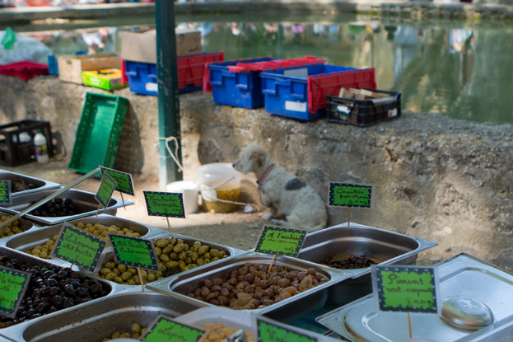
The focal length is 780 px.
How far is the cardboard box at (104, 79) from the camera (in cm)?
632.8
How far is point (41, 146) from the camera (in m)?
6.586
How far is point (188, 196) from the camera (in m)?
5.406
